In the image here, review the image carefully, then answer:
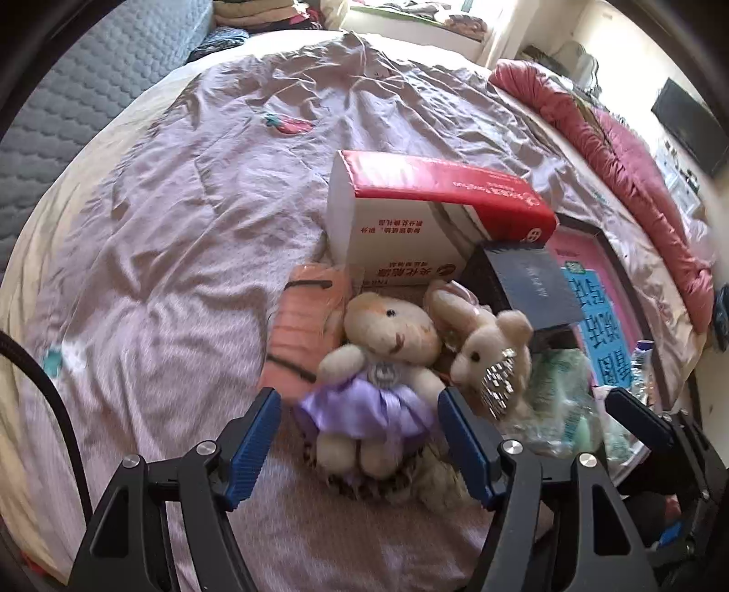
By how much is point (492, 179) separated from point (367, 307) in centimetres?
15.2

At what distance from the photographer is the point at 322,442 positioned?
120 millimetres

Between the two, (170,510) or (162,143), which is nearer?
(170,510)

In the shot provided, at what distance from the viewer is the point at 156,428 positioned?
0.421 ft

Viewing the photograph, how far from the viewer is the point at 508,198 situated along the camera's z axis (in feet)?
0.577

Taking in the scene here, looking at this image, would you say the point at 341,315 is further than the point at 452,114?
No

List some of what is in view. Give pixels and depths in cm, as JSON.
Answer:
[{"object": "bed", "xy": [151, 237], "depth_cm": 18.9}, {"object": "shiny silver bow", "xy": [499, 388], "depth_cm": 11.5}, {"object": "purple dress", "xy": [374, 378], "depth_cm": 13.1}, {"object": "spotted cloth", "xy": [359, 485], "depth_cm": 12.8}]

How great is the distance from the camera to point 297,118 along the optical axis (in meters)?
0.320

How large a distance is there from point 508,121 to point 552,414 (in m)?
0.640

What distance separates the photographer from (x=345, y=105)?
352 millimetres

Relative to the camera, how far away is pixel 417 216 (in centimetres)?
15.8

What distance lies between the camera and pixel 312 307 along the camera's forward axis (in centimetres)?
16.8

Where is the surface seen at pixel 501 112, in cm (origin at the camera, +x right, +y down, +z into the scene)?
(33.7, -49.5, 47.3)

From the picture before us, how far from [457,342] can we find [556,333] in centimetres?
9.2

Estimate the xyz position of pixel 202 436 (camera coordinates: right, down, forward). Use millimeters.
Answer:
(-93, 69, 134)

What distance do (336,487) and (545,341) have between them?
6.77 inches

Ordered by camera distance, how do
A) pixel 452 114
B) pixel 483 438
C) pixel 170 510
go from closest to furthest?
pixel 483 438, pixel 170 510, pixel 452 114

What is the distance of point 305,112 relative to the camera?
0.331 m
